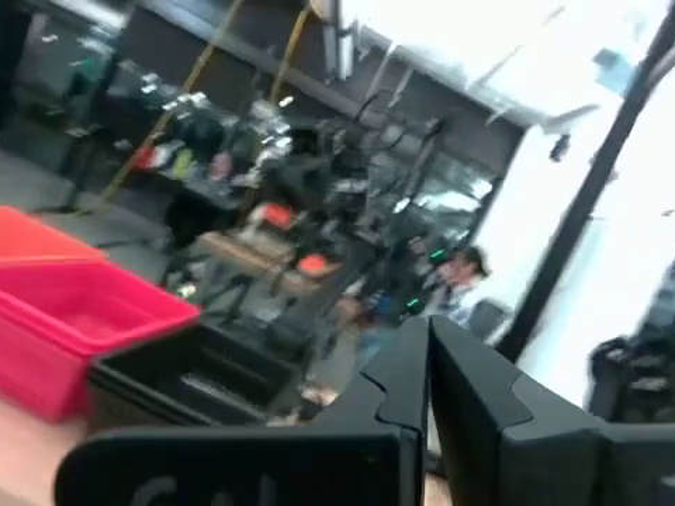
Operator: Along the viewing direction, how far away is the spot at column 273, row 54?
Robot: It's about 427.0 cm away.
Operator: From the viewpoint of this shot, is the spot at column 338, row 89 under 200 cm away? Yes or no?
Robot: No.
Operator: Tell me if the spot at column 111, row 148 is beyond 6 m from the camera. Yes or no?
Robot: No.
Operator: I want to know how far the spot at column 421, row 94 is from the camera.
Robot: The spot at column 421, row 94 sits about 426.9 cm away.
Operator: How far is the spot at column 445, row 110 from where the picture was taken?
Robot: Close to 426.2 cm.
